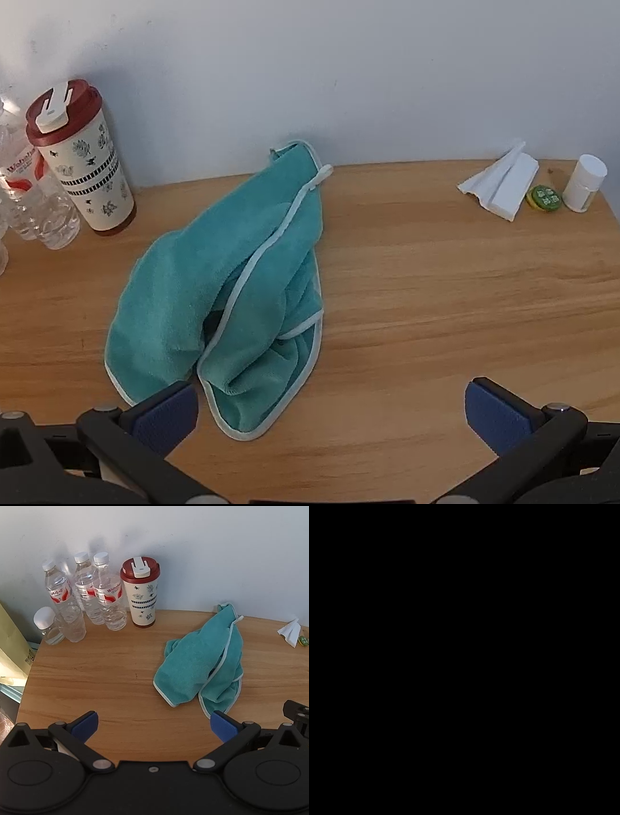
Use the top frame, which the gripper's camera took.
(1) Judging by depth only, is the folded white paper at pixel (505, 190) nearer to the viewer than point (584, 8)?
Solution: nope
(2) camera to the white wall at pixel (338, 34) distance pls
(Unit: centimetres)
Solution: Close to 36.7 cm.
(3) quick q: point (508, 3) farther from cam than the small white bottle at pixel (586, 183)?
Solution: nope
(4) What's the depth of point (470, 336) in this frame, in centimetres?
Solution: It's 38.7 cm away.
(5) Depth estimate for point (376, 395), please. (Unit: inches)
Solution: The camera is 14.2 in from point (376, 395).
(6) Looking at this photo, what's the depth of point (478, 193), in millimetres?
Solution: I'd estimate 467 mm.
